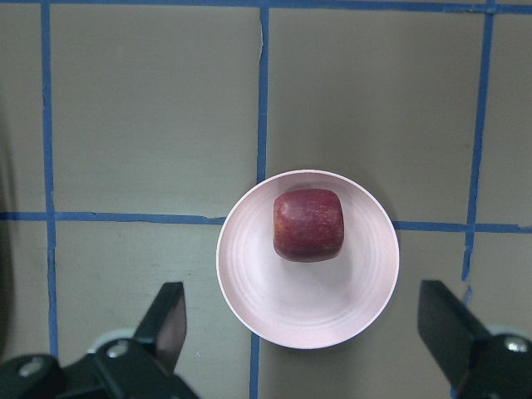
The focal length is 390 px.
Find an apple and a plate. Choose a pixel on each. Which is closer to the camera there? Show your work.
Apple: at (307, 215), depth ≈ 36.3 cm
Plate: at (298, 305), depth ≈ 44.7 cm
Comparison: 36.3 < 44.7
Closer: apple
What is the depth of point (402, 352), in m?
0.46
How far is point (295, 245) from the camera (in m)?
0.36
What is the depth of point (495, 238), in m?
0.44
